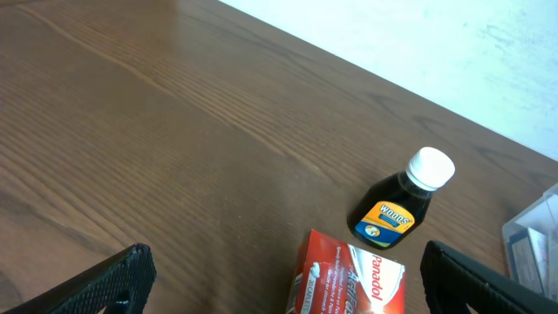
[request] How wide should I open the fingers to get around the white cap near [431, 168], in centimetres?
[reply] 3.1 centimetres
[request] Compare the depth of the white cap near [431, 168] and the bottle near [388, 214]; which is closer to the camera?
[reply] the white cap
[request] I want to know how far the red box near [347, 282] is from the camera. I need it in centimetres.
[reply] 21.3 centimetres
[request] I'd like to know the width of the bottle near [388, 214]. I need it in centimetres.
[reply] 4.8 centimetres
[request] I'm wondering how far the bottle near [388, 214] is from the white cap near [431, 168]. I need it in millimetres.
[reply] 57 millimetres
